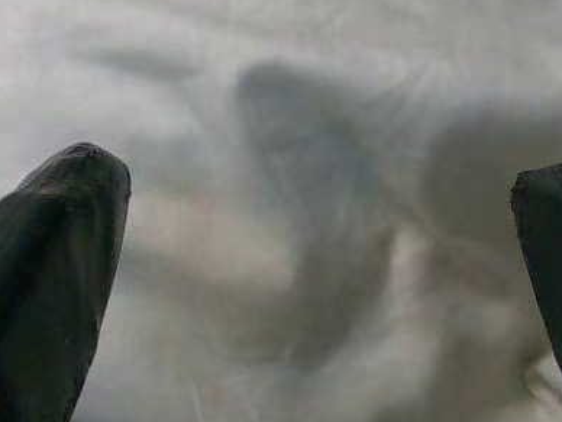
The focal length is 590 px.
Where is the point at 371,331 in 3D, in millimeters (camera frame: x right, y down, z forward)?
(22, 29, 146)

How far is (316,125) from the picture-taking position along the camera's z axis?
0.428 feet

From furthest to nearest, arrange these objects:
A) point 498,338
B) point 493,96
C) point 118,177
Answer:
point 498,338
point 493,96
point 118,177

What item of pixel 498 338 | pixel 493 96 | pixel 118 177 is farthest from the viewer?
pixel 498 338

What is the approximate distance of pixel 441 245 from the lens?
14.1cm

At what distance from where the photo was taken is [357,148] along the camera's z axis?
0.131 metres

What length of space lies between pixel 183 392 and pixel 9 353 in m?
0.087

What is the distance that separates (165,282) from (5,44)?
7.9 cm

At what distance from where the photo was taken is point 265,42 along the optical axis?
0.136 meters

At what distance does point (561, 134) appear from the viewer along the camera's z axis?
122 mm

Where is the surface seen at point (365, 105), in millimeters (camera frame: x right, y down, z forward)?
(18, -23, 128)

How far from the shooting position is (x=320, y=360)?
146 millimetres

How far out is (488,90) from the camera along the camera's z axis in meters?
0.123

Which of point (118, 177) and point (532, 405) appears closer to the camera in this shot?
point (118, 177)

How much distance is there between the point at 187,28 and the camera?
144 millimetres

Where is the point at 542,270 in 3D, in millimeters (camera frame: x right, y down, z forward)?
(41, 9, 94)

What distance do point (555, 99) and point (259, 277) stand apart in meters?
0.075

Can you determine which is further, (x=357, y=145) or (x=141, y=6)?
(x=141, y=6)

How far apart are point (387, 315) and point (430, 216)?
2.7 cm

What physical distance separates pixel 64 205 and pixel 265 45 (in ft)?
0.247

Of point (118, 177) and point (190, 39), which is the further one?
point (190, 39)

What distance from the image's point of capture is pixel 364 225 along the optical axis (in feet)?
0.453

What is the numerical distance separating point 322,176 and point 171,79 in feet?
0.140
